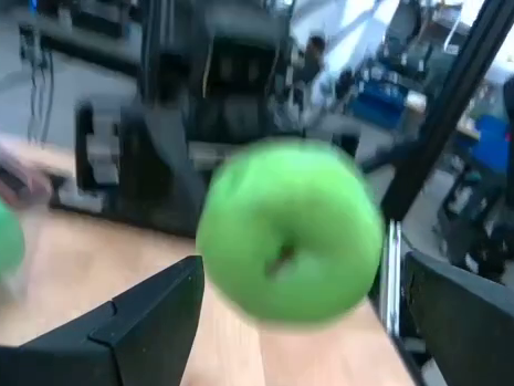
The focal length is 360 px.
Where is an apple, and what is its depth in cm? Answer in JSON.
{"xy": [290, 238], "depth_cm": 12.5}
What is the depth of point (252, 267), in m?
0.126
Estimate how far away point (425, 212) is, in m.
3.737
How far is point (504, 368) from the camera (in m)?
0.067
